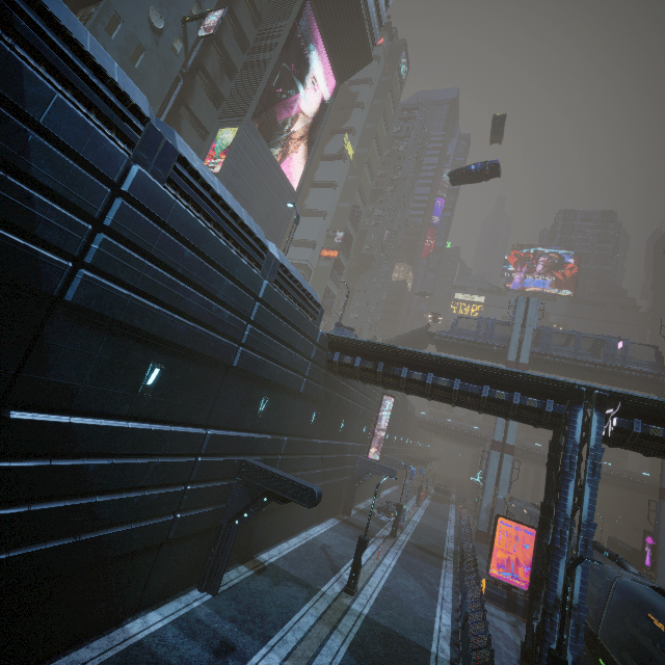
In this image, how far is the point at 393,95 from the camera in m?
68.0

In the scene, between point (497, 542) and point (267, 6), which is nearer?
point (267, 6)

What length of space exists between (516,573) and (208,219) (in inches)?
1355

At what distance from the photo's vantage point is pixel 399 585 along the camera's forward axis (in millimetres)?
18391

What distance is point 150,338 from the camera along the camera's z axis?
9.23m

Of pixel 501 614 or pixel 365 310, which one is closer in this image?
pixel 501 614

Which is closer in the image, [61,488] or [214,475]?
[61,488]

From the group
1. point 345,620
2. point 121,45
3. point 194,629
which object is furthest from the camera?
point 121,45

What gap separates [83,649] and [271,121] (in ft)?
164

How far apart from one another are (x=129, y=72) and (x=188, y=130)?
5.78m

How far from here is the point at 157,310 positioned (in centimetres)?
903

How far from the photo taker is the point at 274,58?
1070 inches

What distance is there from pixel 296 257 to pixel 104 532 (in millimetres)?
50103

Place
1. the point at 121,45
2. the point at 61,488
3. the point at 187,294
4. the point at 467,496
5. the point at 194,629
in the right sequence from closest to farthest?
the point at 61,488 → the point at 187,294 → the point at 194,629 → the point at 121,45 → the point at 467,496

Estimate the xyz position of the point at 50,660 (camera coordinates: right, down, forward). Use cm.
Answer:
(-703, 817, 829)

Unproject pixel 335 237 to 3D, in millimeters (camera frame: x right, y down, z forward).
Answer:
(448, -16406, 57375)

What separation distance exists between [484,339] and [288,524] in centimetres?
3141

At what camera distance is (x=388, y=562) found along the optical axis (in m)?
21.1

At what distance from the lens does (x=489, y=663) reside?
12328 millimetres

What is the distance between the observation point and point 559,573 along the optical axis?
13.2 meters

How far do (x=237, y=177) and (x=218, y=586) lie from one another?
25.6 metres

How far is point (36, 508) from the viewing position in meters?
7.25

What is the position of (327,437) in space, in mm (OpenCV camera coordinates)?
(-323, 7295, 23000)
